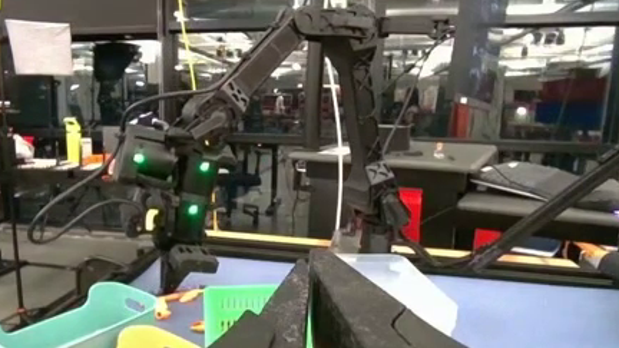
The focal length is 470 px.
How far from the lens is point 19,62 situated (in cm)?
284.6

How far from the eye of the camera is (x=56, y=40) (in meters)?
3.08

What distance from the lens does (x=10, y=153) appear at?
207.5 centimetres

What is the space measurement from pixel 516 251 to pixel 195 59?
3019 millimetres

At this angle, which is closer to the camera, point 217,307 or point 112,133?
point 217,307

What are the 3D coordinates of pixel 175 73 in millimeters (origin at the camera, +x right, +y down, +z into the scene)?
(-993, -739, 3361)

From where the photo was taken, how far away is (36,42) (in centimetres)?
293.9

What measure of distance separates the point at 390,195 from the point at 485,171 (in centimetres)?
55.9

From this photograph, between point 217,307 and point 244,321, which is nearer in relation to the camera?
point 244,321

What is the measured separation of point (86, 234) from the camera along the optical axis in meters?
3.54

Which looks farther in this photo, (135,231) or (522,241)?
(522,241)

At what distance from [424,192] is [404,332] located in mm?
1075

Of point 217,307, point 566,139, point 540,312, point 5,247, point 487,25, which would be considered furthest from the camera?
point 566,139

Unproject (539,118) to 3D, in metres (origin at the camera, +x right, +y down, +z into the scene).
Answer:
(1.663, -0.404, 3.613)

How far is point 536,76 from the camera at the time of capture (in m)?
3.57

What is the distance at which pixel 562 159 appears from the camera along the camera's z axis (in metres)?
3.61

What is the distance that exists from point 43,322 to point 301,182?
2.937 feet

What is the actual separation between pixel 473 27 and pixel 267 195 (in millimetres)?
2711

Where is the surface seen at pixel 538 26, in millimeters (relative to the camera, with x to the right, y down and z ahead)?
(1599, -1040, 3516)

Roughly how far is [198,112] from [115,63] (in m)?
3.15

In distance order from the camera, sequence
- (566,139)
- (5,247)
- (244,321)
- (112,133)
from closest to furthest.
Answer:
1. (244,321)
2. (112,133)
3. (5,247)
4. (566,139)

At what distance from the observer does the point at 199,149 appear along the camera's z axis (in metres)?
0.58

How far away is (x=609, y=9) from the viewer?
3451mm
